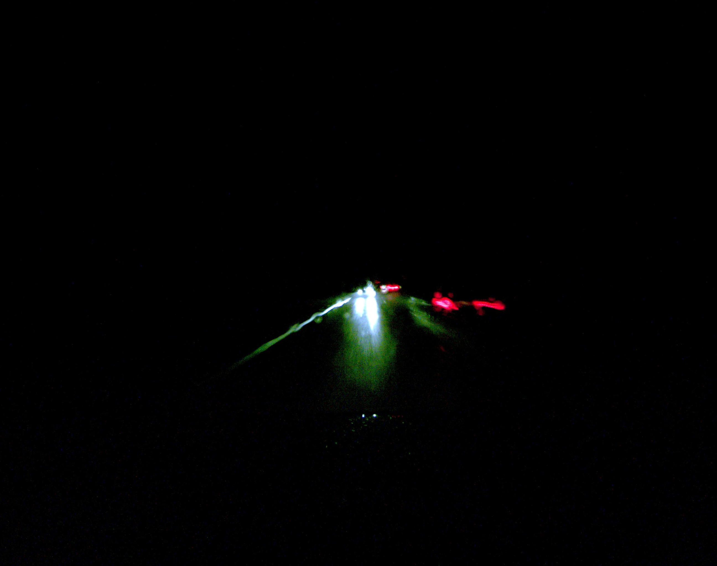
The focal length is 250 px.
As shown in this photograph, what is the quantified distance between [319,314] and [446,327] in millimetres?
7733

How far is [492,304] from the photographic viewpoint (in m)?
6.09

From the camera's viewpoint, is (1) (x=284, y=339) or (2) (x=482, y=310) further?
(1) (x=284, y=339)

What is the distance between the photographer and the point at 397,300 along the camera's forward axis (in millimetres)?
24633

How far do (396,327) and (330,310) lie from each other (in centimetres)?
784

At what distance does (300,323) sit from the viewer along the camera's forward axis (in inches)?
398

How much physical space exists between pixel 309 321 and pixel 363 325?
101 inches

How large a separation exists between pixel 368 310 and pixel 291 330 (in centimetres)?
759

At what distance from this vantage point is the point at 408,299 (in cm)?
2559

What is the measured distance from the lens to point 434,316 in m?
8.00

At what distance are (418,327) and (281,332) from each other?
15.9 feet

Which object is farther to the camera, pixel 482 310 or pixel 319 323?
pixel 319 323

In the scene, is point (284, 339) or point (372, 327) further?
point (372, 327)

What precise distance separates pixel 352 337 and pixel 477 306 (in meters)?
3.82

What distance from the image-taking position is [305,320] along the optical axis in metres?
11.4

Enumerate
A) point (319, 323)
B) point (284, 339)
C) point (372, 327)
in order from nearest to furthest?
point (284, 339), point (372, 327), point (319, 323)

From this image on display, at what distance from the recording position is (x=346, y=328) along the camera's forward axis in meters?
9.58

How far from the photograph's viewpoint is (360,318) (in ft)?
40.4

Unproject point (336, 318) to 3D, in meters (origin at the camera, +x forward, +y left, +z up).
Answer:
(12.69, 1.18, -1.66)

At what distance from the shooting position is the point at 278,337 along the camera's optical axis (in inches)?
301

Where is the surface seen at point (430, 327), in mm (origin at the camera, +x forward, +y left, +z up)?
(8962, -2518, -1502)

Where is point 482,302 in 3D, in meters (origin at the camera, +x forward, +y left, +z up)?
(6.21, -3.02, -0.41)

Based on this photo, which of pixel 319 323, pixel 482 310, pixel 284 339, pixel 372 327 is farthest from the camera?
pixel 319 323
